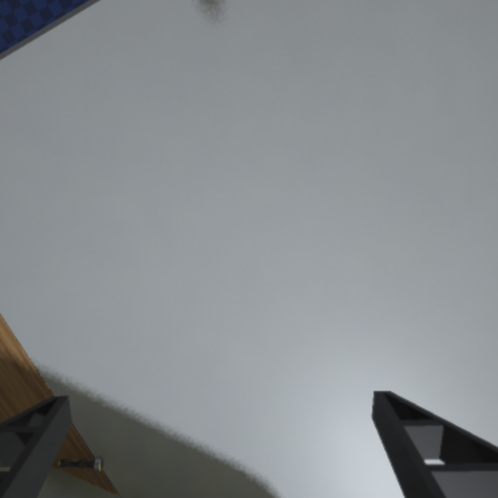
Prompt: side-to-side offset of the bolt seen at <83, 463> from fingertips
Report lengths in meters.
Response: left 0.054m

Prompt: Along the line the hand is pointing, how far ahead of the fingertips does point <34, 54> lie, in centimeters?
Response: 6.9cm

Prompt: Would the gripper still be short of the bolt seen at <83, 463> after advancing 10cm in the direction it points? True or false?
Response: false

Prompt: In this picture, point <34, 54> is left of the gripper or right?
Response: left

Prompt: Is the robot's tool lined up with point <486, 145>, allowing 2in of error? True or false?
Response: false

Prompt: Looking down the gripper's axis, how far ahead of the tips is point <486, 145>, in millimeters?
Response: 69mm

